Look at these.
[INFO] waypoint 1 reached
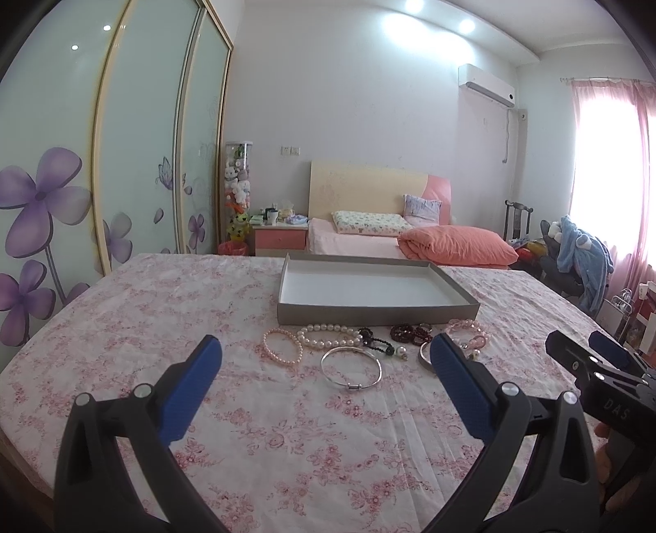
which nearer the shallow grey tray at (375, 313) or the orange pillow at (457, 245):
the shallow grey tray
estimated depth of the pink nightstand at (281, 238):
6.9 feet
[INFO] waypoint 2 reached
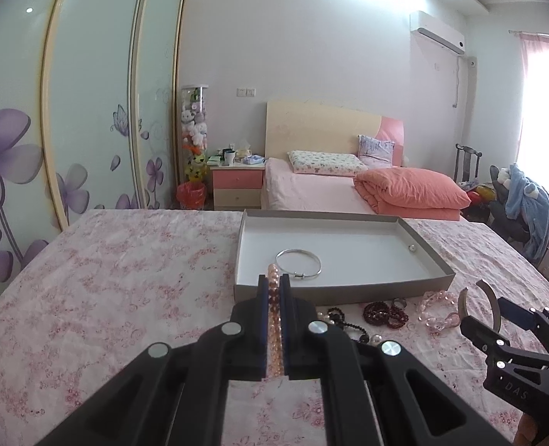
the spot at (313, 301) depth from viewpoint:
0.9 feet
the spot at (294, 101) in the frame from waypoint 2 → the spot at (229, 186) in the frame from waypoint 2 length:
3.3 feet
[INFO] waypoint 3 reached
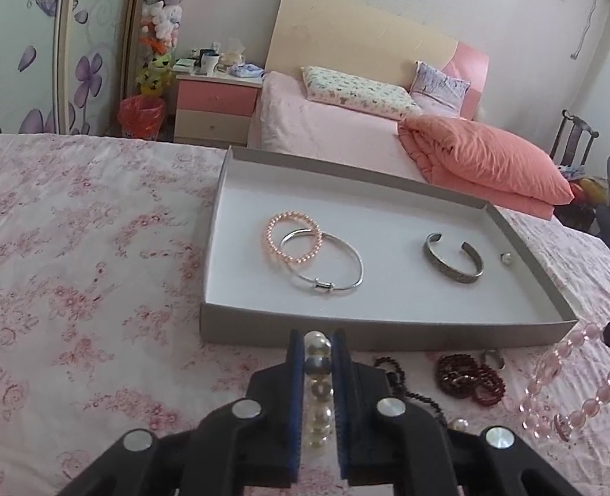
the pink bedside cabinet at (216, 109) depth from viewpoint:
5.9 feet
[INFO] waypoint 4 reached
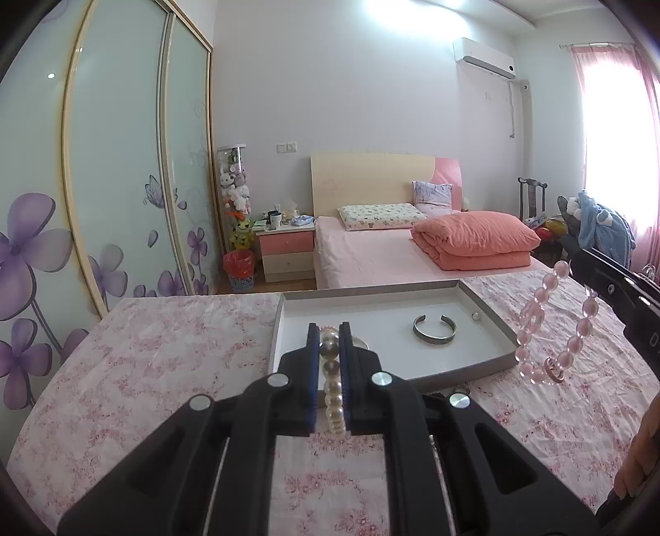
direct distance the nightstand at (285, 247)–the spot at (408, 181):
4.2 feet
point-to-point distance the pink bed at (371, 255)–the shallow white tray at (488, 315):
3.6 feet
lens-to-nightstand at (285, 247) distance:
6.6 feet
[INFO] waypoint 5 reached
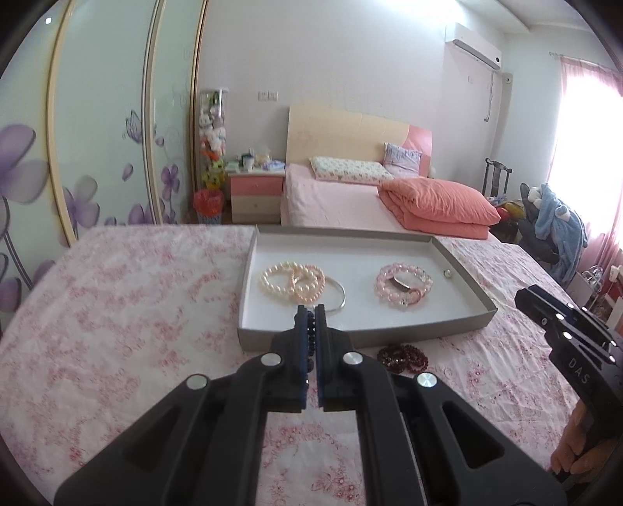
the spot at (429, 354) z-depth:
0.8 feet
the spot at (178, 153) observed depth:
5.3 feet
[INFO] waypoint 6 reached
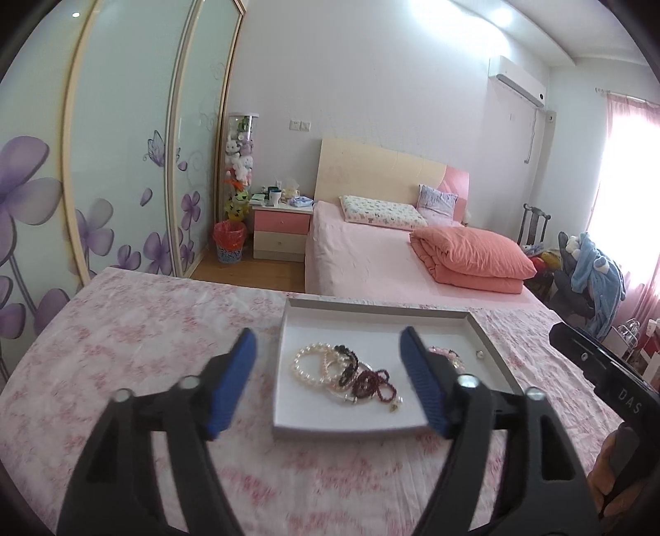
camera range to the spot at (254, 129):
6.1 feet
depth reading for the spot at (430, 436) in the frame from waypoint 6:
0.7 feet
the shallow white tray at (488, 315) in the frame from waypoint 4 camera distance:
1.1 feet
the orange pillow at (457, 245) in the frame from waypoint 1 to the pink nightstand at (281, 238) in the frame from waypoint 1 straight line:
4.6 feet
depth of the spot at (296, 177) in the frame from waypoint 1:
7.5 feet
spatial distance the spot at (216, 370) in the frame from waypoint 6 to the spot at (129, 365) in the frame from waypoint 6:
0.9 feet
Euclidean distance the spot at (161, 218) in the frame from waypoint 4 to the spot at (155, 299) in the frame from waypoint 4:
3.4 feet
